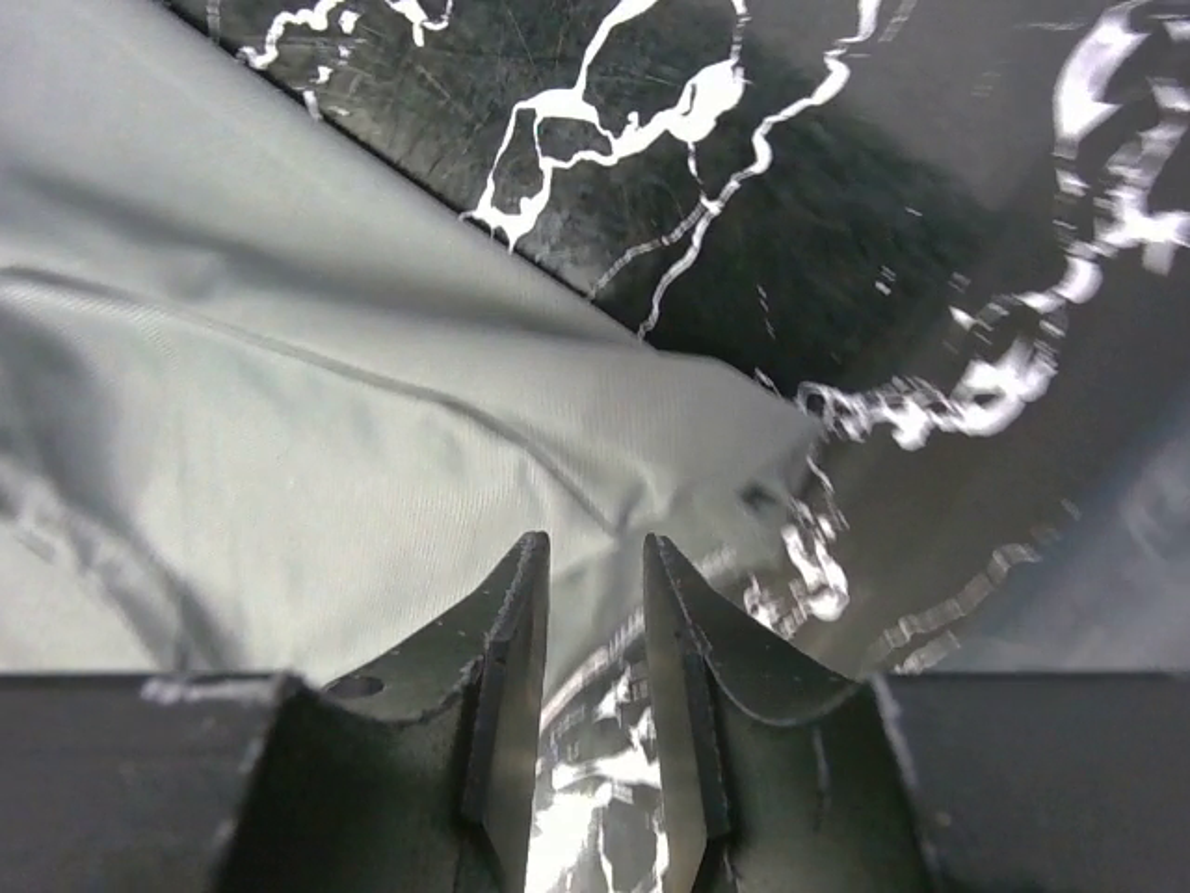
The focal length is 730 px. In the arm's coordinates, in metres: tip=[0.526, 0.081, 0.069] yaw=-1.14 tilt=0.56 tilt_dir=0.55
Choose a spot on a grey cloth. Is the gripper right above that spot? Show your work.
Grey cloth: pixel (294, 400)
Where the gripper would land: (612, 455)
Gap right in the picture: about -0.092 m
Gap up in the picture: about 0.015 m
Picture right, in the arm's axes = (cos(yaw), sin(yaw)) = (cos(-1.14), sin(-1.14)) = (0.418, -0.909)
Picture up, in the arm's axes = (-sin(yaw), cos(yaw)) = (0.909, 0.418)
Move = gap right * picture right + gap up * picture up = -0.092 * (0.418, -0.909) + 0.015 * (0.909, 0.418) = (-0.025, 0.090) m
New position = tip + move = (0.526, 0.081) + (-0.025, 0.090) = (0.501, 0.171) m
Distance to move = sqrt((-0.025)^2 + 0.090^2) = 0.093 m
Lined up (within 0.02 m)? 0.093 >= 0.02, so no
